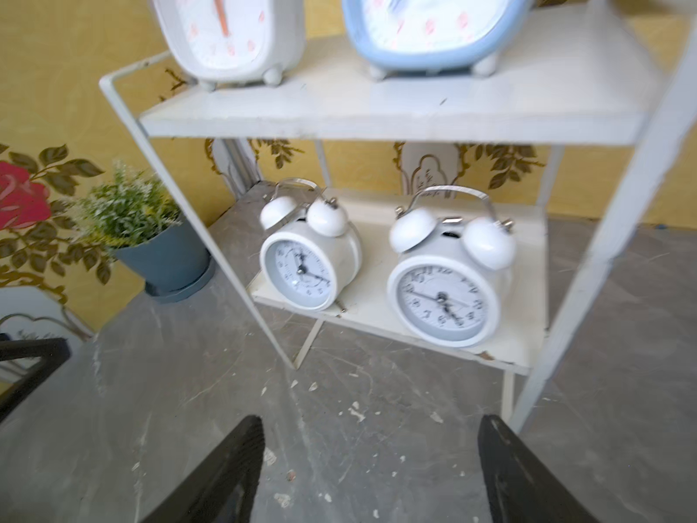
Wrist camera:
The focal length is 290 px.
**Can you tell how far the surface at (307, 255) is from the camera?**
Estimated at 0.243 m.

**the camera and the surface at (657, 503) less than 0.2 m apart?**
no

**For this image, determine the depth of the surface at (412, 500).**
Depth: 0.305 m.

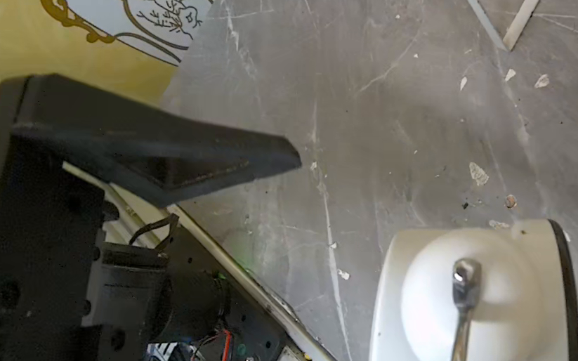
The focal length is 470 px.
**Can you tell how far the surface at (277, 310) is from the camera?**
Estimated at 0.473 m.

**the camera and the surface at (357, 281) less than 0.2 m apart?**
no

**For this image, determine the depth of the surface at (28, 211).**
Depth: 0.167 m.

